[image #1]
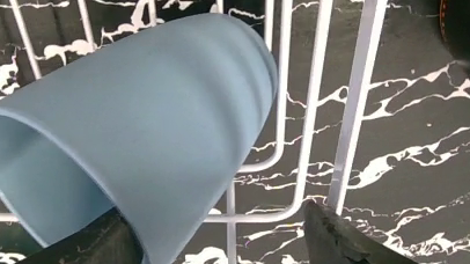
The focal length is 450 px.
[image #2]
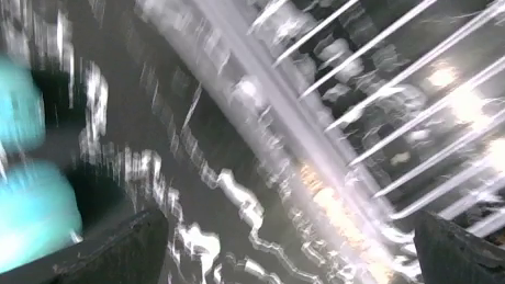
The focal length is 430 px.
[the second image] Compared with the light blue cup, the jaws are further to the right in the image.
